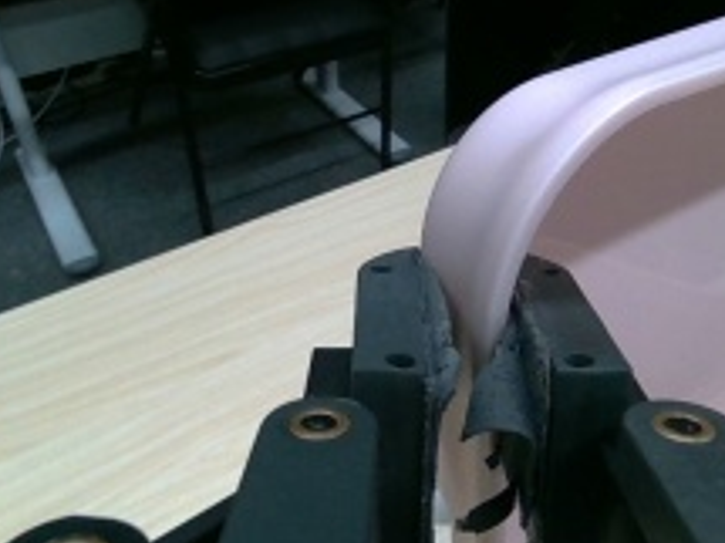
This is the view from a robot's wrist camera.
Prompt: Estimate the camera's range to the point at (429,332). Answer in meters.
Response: The point at (429,332) has a depth from the camera of 0.090 meters.

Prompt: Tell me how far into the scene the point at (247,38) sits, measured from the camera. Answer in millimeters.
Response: The point at (247,38) has a depth from the camera of 1275 millimeters.

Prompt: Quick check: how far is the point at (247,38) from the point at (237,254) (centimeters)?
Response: From the point at (247,38) to the point at (237,254) it is 86.5 centimeters.

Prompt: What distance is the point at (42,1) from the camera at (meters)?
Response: In camera coordinates, the point at (42,1) has a depth of 1.496 meters.

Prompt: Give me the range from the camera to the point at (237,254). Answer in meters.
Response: The distance from the camera to the point at (237,254) is 0.511 meters.

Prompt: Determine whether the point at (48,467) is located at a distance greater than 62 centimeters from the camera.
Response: No

